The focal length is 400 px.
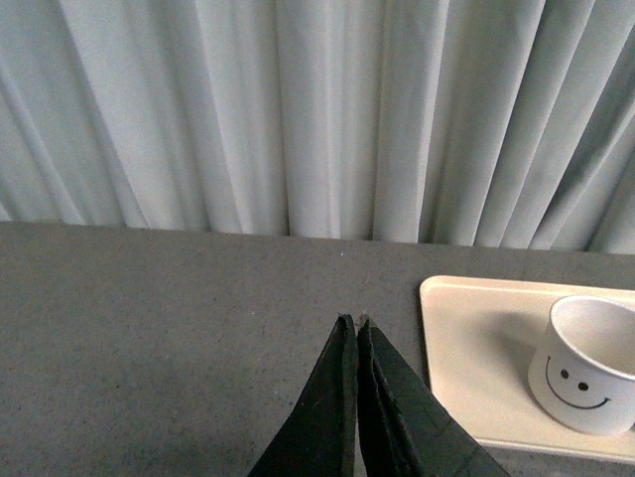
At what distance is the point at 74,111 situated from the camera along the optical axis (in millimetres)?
555

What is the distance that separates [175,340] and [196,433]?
0.403 ft

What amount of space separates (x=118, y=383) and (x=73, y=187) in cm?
38.1

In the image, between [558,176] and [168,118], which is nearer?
[558,176]

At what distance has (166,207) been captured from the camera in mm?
632

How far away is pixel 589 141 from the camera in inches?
19.18

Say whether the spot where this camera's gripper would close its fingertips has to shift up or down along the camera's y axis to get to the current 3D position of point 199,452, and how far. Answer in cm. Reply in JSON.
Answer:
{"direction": "down", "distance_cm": 15.0}

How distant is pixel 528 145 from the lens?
0.481 m

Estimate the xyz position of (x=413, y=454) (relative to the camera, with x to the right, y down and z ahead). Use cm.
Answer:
(1.4, 3.1, 5.8)

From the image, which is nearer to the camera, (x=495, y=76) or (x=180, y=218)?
(x=495, y=76)

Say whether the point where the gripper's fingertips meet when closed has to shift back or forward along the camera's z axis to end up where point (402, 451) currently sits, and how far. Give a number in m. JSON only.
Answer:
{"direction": "back", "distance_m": 0.040}

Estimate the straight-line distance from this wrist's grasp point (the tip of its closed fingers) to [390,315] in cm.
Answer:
37.8

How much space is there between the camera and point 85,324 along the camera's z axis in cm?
45.6

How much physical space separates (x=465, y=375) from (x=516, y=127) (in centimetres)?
29.9

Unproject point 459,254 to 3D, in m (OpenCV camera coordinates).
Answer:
(0.208, 0.015, 0.577)

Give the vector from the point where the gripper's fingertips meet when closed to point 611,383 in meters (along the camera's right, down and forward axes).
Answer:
(0.208, 0.081, 0.187)

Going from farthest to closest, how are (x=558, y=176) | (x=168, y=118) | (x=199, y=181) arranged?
(x=199, y=181) → (x=168, y=118) → (x=558, y=176)

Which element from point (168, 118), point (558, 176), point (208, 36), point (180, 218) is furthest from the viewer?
point (180, 218)

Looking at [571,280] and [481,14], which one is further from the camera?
[571,280]

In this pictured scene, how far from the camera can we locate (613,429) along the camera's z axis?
323 mm

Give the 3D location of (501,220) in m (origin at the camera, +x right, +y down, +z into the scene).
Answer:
(0.260, -0.034, 0.557)

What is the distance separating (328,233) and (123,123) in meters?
0.327

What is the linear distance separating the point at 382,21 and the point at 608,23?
229 millimetres

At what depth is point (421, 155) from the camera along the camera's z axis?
0.511 metres

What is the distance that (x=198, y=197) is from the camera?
2.051 ft

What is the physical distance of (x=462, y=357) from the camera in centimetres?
41.1

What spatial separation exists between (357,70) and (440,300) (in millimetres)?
302
